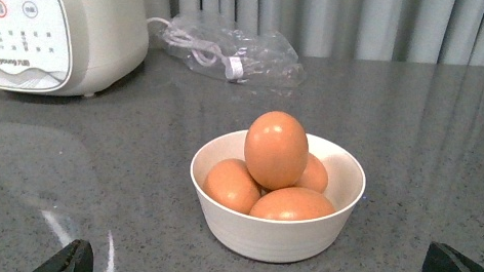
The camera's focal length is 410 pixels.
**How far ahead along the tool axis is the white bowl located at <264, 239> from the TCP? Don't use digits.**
Eleven centimetres.

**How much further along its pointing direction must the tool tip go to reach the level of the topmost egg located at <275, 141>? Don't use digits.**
Fifteen centimetres.

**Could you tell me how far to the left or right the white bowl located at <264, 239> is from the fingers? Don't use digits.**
Two centimetres right.

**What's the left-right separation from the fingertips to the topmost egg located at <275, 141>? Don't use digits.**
Three centimetres right.

